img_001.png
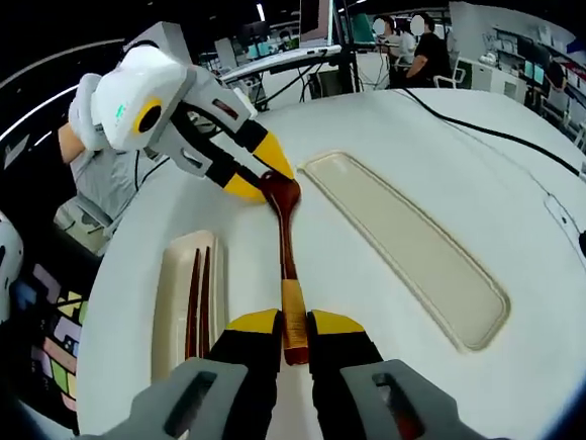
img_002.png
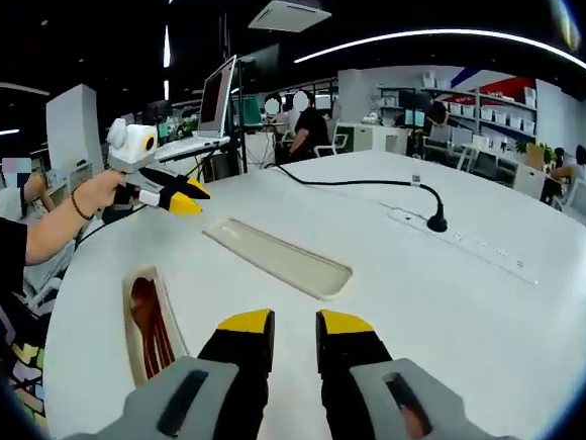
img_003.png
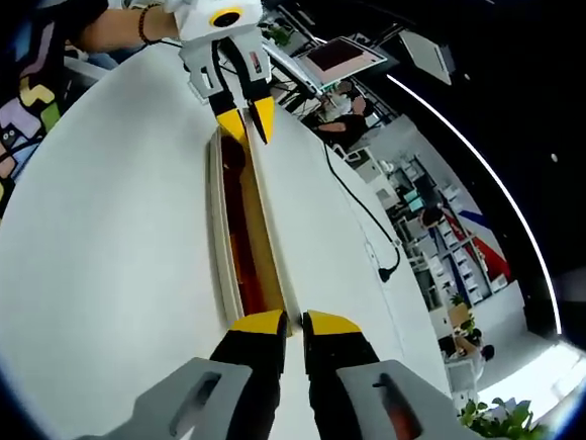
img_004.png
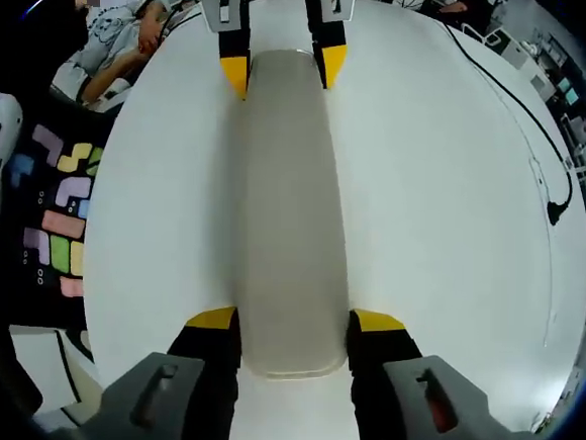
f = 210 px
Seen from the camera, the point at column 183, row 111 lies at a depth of 160 mm.
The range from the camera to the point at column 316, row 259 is 97 mm.
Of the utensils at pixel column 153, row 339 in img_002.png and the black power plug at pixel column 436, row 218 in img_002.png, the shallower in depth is the utensils.
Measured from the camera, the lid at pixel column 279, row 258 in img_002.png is 259 mm away.
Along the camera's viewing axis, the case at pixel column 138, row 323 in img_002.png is 156 mm out.
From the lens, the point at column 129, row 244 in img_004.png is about 131 mm away.
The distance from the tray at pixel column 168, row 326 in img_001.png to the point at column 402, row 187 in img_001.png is 233 mm.
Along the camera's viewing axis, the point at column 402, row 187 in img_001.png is 180 mm out.
